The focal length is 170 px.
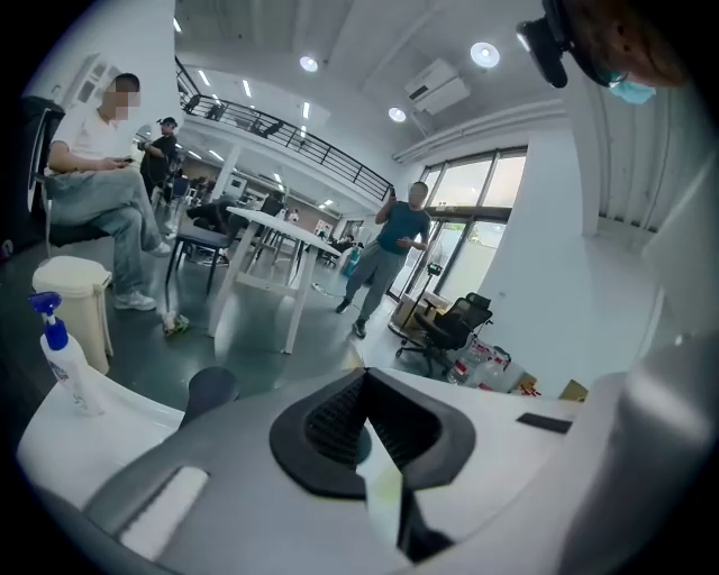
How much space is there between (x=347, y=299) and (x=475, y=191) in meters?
3.642

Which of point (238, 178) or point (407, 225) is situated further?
point (238, 178)

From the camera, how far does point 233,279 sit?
0.743 m

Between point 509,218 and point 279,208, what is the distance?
3734mm

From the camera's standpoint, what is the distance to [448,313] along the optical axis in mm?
2034

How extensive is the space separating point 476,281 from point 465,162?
3.263m

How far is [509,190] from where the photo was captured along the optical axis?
238.3 cm

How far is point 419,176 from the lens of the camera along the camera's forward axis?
4.640m

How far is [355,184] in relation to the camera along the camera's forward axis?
5.006 meters

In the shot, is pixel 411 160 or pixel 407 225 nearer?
pixel 407 225

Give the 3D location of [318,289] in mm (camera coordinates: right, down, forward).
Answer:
(-646, 46, 2484)

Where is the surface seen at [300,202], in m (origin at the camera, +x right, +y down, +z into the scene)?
(-2.605, -3.553, 6.577)

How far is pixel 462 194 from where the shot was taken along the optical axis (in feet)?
11.013

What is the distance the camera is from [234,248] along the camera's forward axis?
2344mm

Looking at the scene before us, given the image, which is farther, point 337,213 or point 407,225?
point 337,213

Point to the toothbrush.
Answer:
[380, 494]

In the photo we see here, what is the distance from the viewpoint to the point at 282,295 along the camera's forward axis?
1772 millimetres

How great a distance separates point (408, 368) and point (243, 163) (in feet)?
25.796
